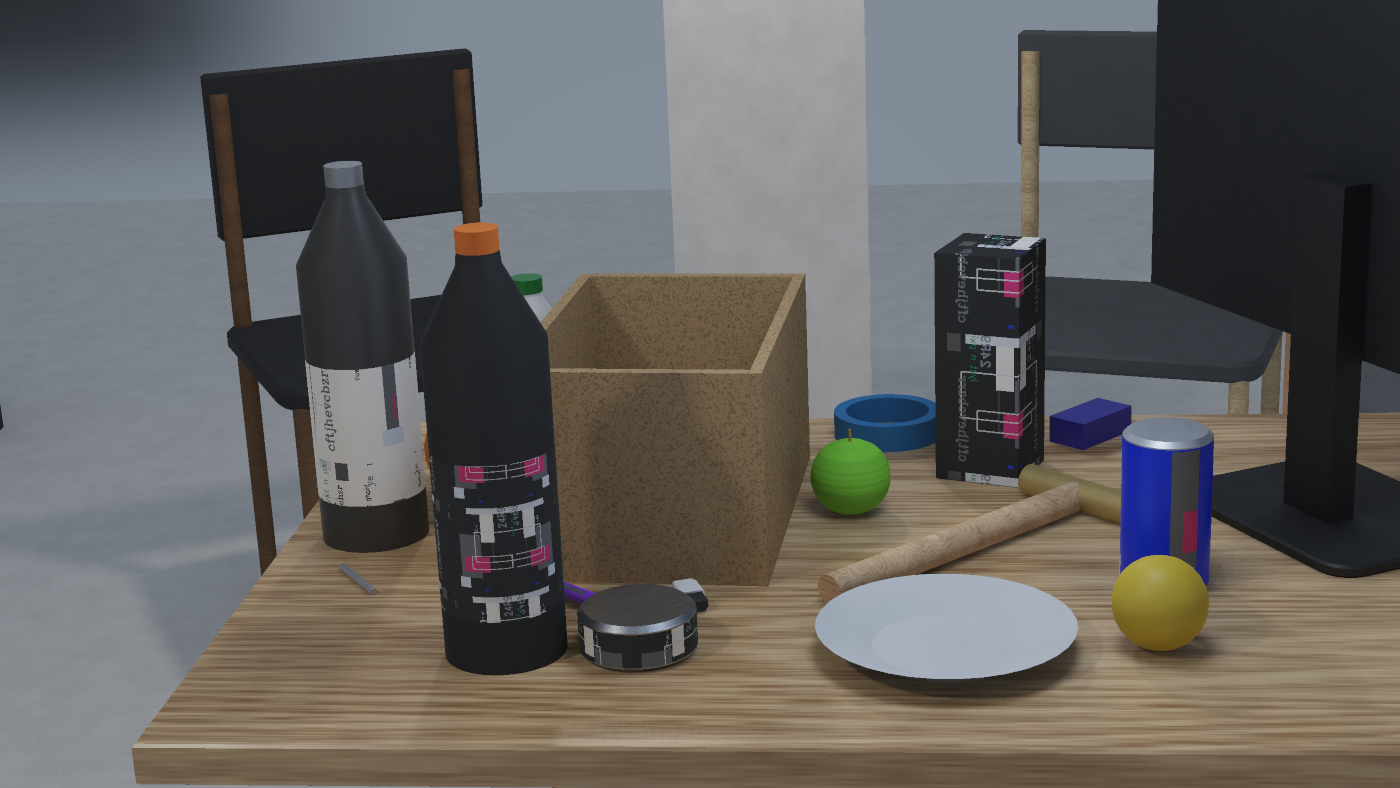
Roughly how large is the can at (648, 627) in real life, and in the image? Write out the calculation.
Real size: about 8.3 cm
Edge pixels: (578, 631), (696, 625)
Size in pixels = sqrt((696 - 578)^2 + (631 - 625)^2) = 118 px
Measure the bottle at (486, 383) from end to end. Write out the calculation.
Real size: about 31.8 cm
Edge pixels: (474, 223), (510, 674)
Size in pixels = sqrt((510 - 474)^2 + (674 - 223)^2) = 452 px
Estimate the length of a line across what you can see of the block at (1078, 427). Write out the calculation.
Real size: about 8.1 cm
Edge pixels: (1049, 439), (1131, 408)
Size in pixels = sqrt((1131 - 1049)^2 + (439 - 408)^2) = 88 px
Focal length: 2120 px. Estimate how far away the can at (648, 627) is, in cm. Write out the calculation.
Depth = focal length * real size / size in pixels = 2120 * 8.3 / 118 = 149.1 cm
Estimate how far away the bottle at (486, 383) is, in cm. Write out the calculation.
Depth = focal length * real size / size in pixels = 2120 * 31.8 / 452 = 149.2 cm
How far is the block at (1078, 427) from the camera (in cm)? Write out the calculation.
Depth = focal length * real size / size in pixels = 2120 * 8.1 / 88 = 195.1 cm
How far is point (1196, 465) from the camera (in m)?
1.54
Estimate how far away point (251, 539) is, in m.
3.69
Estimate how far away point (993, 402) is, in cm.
179.3
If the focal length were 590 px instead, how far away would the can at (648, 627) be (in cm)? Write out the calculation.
Depth = focal length * real size / size in pixels = 590 * 8.3 / 118 = 41.5 cm
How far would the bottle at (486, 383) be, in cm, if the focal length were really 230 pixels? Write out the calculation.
Depth = focal length * real size / size in pixels = 230 * 31.8 / 452 = 16.2 cm
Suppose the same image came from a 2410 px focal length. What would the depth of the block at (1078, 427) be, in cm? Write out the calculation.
Depth = focal length * real size / size in pixels = 2410 * 8.1 / 88 = 221.8 cm
